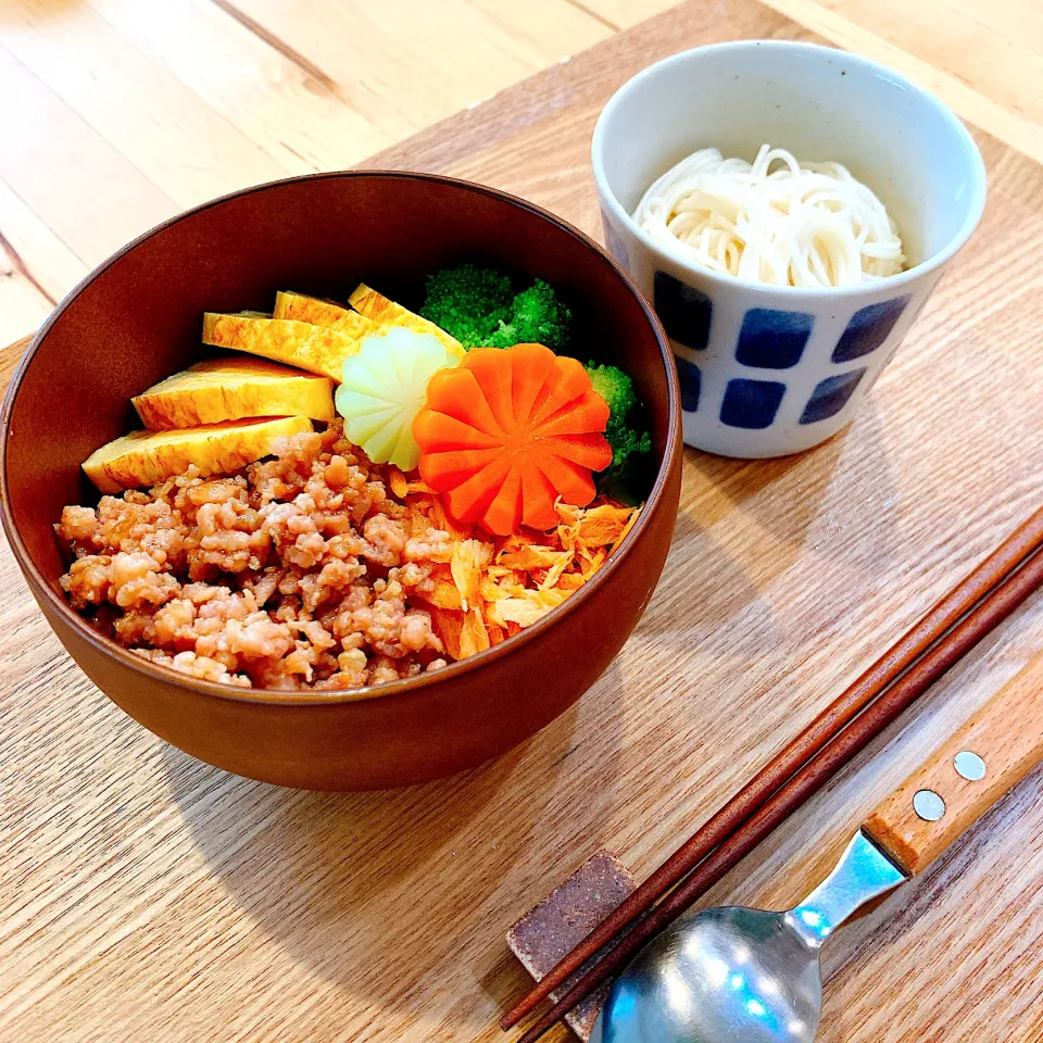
> please estimate depth for the food arrangement in bowl at (361, 486)
~280 millimeters
> Find the distance between the yellow tamagoyaki slice at (186, 451) and the camera.
~280 millimeters
> I'm trying to tell which is farther from the camera, pixel (778, 376) or pixel (225, 630).
pixel (778, 376)
